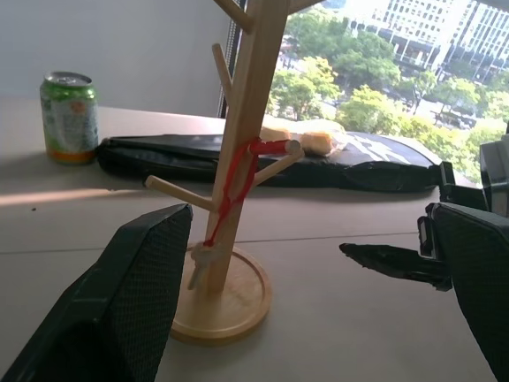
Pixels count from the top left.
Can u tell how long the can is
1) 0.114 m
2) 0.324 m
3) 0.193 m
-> 1)
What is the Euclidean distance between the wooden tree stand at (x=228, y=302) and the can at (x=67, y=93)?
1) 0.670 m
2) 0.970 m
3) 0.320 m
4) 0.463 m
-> 3)
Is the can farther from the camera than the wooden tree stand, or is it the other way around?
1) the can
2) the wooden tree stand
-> 1)
